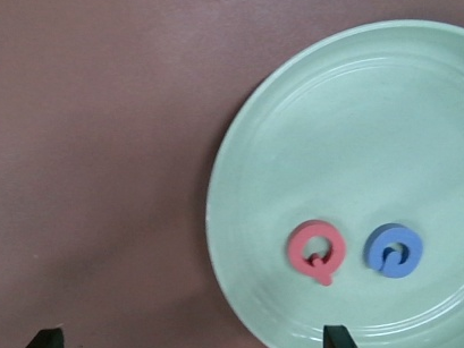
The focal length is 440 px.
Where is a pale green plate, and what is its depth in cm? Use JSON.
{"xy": [390, 197], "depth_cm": 25.3}
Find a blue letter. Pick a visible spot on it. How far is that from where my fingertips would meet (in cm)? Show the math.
Where the fingertips would meet: at (193, 335), depth ≈ 16.4 cm
Blue letter: at (393, 251), depth ≈ 25.3 cm
Forward = object depth − fingertip depth = 25.3 − 16.4 = 8.9 cm
Right of the fingertips ≈ 11.0 cm
Down from the fingertips ≈ -1.6 cm
Total distance = √(forward² + right² + down²) = √(8.9² + 11.0² + (-1.6)²) = 14.2 cm
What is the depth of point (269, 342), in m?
0.24
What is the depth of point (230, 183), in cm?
23.7
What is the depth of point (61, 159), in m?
0.24
